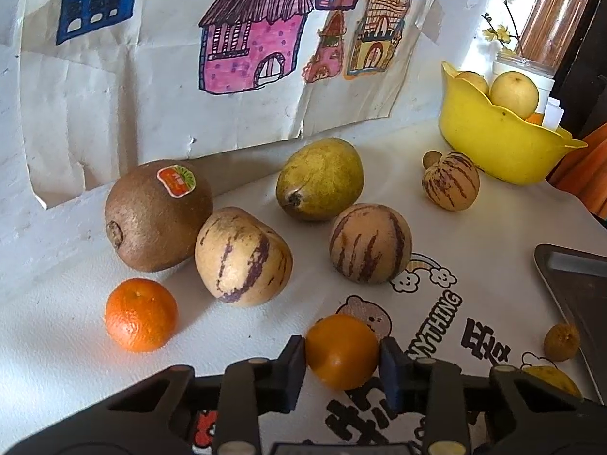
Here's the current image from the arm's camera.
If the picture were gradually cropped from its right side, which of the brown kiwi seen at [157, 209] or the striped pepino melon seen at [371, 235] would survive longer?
the brown kiwi
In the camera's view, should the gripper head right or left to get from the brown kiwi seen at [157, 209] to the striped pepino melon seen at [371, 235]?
right
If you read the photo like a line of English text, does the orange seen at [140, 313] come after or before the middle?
before
